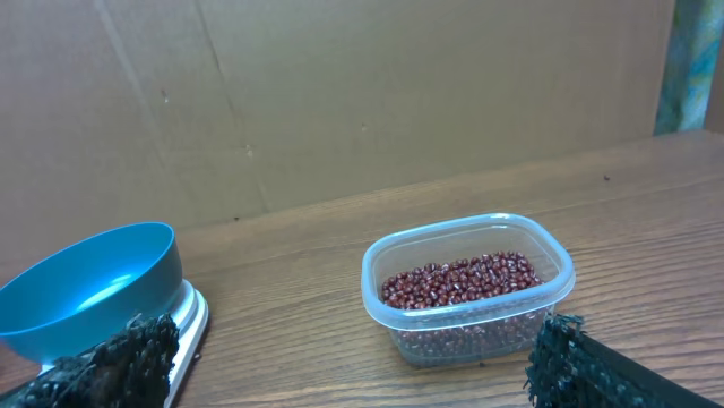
What's the remaining forward stroke to the blue bowl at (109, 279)?
272 mm from the fingertips.
how much do we shift the wrist sideways to center the fingers on the blue bowl
Just about 290 mm left.
How big is the gap between the gripper tips and the white scale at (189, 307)?
The fingertips are 339 mm from the white scale.
